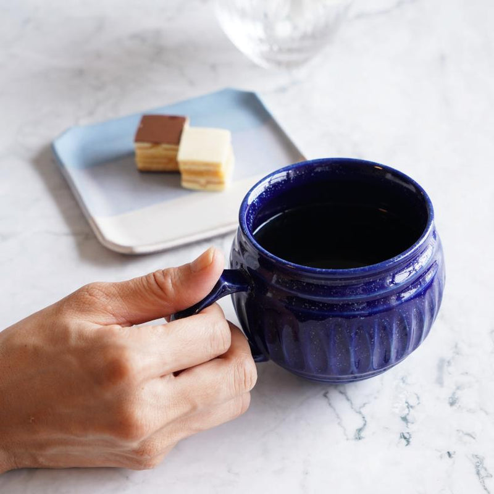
**How much length does the mug rim @ (329, 270) have?
[A] 0.347 meters [B] 0.705 meters [C] 0.084 meters [D] 0.171 meters**
[C] 0.084 meters

**Could you tell me the width of the blue ceramic mug @ (337, 297)?
[A] 0.047 meters [B] 0.101 meters**
[B] 0.101 meters

**What's the minimum gripper opening that fits around the layered cake slice @ (205, 158)?
[A] 0.023 meters [B] 0.034 meters**
[B] 0.034 meters

**What's the range from the camera to the mug rim @ (329, 270)?
[A] 0.264 meters [B] 0.461 meters**
[B] 0.461 meters

**Which is closer to where the photo was taken from, the layered cake slice @ (205, 158) or the blue ceramic mug @ (337, 297)?
[A] the layered cake slice [B] the blue ceramic mug**
[B] the blue ceramic mug

**please estimate depth for the square ceramic plate @ (162, 194)
[A] 0.676 meters [B] 2.119 meters [C] 1.197 meters**
[A] 0.676 meters

